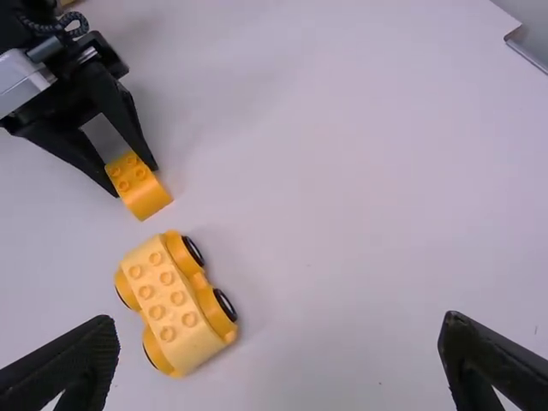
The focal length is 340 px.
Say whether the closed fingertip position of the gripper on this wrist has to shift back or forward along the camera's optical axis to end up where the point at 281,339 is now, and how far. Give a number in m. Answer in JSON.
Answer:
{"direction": "forward", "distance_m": 0.144}

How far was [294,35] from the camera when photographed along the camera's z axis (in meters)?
0.34

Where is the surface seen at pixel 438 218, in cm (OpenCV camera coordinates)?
(12.7, 0.7, 26.0)

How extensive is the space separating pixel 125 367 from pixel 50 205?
0.16m

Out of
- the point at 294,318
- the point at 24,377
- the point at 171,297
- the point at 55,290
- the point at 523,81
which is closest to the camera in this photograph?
the point at 24,377

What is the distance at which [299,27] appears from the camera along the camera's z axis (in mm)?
341

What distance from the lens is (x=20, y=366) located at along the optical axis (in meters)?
0.07

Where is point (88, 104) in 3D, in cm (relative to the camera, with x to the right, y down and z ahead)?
(-14.7, -8.3, 26.2)

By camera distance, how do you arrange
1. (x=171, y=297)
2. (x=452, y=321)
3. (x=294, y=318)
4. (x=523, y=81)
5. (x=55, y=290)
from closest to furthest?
(x=452, y=321), (x=171, y=297), (x=294, y=318), (x=55, y=290), (x=523, y=81)

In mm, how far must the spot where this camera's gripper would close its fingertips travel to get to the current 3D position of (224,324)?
136

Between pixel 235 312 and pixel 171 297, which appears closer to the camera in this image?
pixel 171 297

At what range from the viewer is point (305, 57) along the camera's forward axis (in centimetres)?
32.7

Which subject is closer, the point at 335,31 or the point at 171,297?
the point at 171,297

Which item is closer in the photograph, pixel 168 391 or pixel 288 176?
pixel 168 391

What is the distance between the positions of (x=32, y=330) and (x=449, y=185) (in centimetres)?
34.7

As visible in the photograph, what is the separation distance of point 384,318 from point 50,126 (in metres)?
0.28

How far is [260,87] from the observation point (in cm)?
31.9

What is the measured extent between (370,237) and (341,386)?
108 millimetres

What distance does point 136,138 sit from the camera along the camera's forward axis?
26.3 cm

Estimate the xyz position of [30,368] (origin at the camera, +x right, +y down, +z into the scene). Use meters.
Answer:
(-0.047, 0.031, 0.064)

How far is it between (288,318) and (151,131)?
0.682 feet

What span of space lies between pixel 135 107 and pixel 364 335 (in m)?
0.28

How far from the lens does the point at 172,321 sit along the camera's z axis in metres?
0.21

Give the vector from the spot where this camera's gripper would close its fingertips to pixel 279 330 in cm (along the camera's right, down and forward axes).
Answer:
(0.3, 5.2, 14.7)

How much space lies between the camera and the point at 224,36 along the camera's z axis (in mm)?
345

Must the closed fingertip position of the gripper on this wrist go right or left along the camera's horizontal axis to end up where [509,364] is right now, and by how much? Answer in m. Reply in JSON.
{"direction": "right", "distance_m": 0.046}

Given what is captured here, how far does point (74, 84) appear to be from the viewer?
24.0cm
